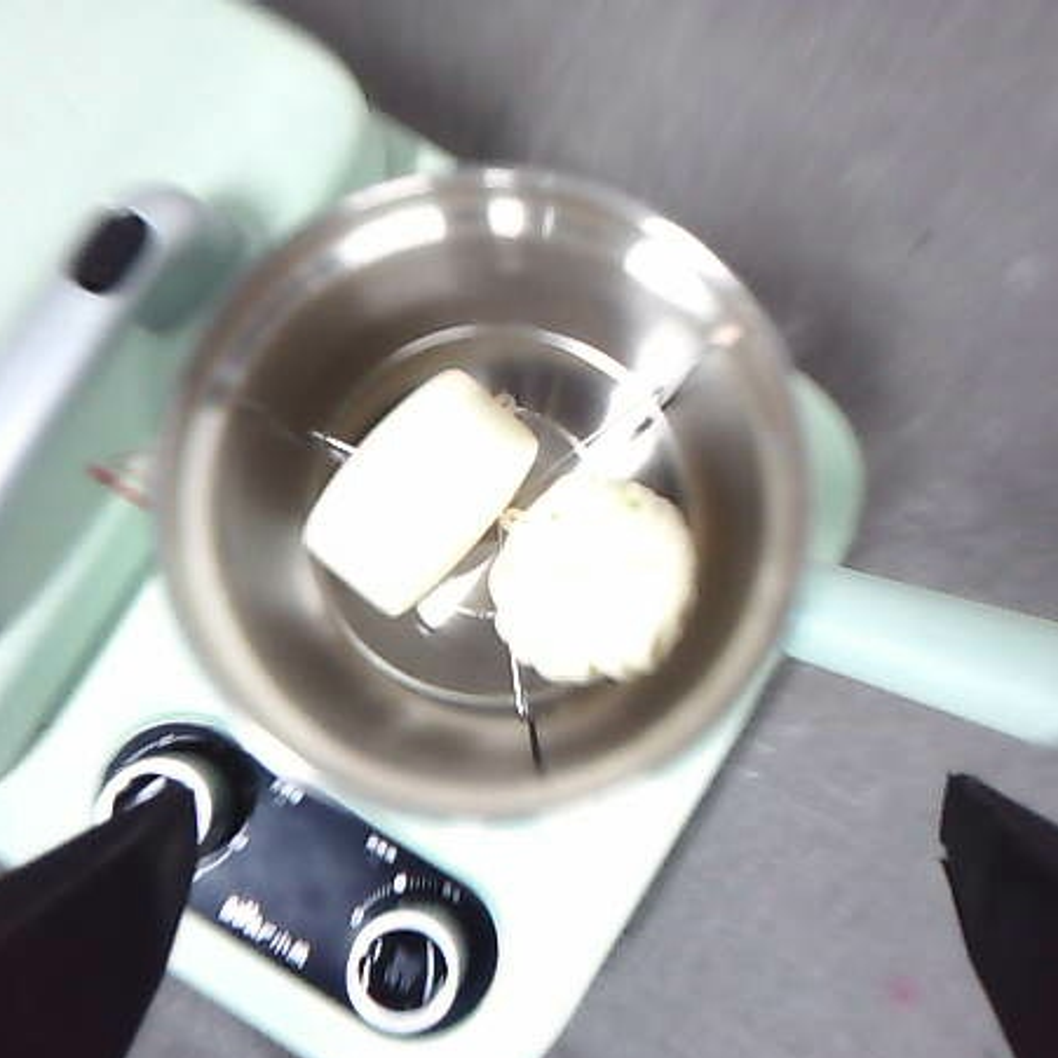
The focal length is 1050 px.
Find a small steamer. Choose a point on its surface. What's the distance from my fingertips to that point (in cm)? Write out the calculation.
Where the fingertips would meet: pixel (578, 813), depth ≈ 12.3 cm
Small steamer: pixel (484, 482), depth ≈ 26.0 cm
Forward = object depth − fingertip depth = 26.0 − 12.3 = 13.7 cm
Right of the fingertips ≈ -2.2 cm
Down from the fingertips ≈ -4.9 cm
Straight-line distance = √(forward² + right² + down²) = √(13.7² + (-2.2)² + (-4.9)²) = 14.7 cm
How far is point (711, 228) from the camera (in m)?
0.395
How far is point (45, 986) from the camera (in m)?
0.093
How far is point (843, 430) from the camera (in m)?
0.336
